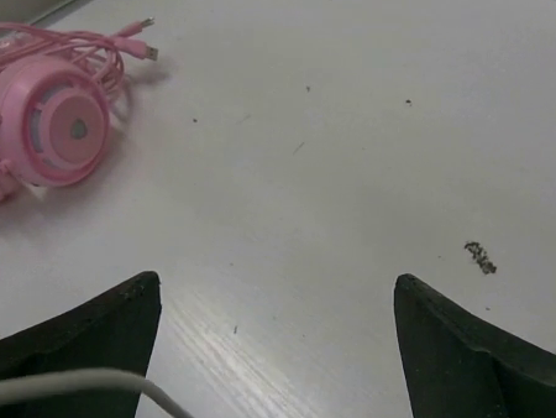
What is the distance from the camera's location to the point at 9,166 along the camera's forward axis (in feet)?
1.207

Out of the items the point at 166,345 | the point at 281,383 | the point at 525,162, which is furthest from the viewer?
the point at 525,162

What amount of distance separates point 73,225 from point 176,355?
15.3 cm

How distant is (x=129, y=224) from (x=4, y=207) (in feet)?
0.403

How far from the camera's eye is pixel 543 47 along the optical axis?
1.502 ft

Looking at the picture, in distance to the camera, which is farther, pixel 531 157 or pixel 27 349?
pixel 531 157

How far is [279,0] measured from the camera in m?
0.556

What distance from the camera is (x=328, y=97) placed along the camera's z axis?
45.6 cm

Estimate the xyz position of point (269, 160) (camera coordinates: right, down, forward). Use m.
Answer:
(-0.007, -0.042, 0.420)

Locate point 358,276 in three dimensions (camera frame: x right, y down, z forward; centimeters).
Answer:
(5.8, 4.8, 34.6)

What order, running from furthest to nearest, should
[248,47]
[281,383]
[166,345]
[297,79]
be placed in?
1. [248,47]
2. [297,79]
3. [166,345]
4. [281,383]

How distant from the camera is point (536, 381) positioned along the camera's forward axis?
0.221 feet

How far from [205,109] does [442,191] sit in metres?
0.233

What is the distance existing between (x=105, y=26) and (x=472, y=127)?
424mm

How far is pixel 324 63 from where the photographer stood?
484 millimetres

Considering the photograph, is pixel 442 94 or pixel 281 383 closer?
pixel 281 383

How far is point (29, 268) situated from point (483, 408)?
389 millimetres

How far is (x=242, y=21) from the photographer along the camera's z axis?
21.34 inches

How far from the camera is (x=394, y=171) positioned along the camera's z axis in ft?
1.297

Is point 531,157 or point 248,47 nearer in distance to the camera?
point 531,157

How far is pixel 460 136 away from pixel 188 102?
0.836 feet

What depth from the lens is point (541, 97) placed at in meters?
0.422

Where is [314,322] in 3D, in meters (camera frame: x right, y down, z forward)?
(0.025, 0.078, 0.331)
